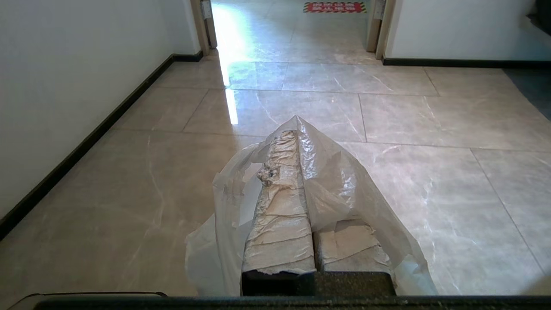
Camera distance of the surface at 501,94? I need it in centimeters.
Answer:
139.2 cm or so.
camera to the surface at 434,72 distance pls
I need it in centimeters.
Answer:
Its depth is about 161.0 cm.
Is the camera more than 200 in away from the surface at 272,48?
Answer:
nope
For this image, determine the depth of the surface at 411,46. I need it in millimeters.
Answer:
It's about 1631 mm away.
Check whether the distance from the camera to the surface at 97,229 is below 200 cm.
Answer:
yep
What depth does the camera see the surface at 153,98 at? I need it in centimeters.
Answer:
Its depth is about 150.7 cm.
